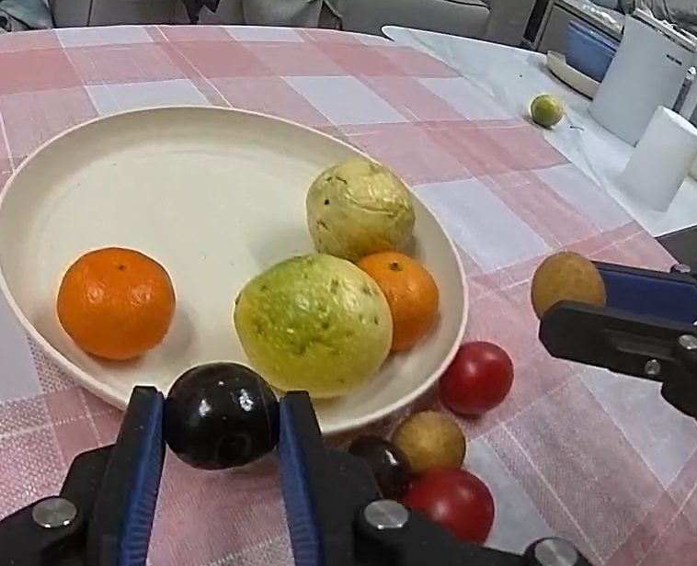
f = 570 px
**Determine whether the spot at pixel (79, 16) or the spot at pixel (598, 175) is closer to the camera.**
the spot at pixel (598, 175)

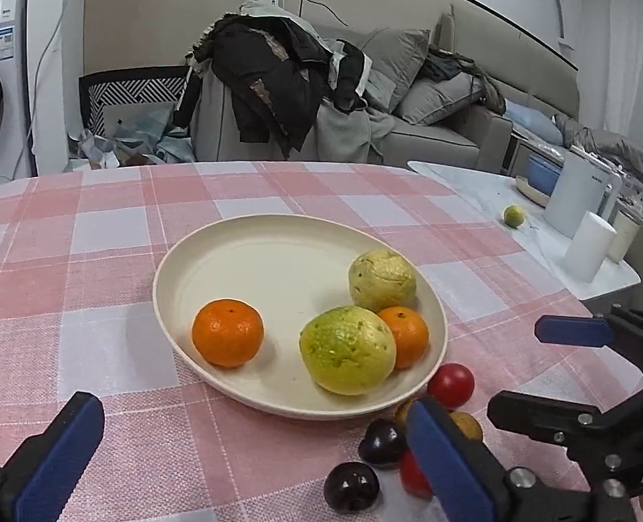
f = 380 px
**Determine whether the spot at pixel (427, 232) or the spot at pixel (184, 409) is closer to the camera.**
the spot at pixel (184, 409)

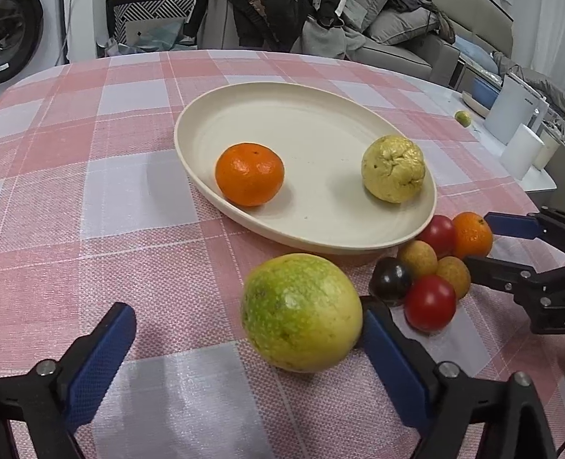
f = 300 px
**Determine whether the spot at pixel (256, 137) or the spot at pixel (78, 320) is closer to the camera.**
the spot at pixel (78, 320)

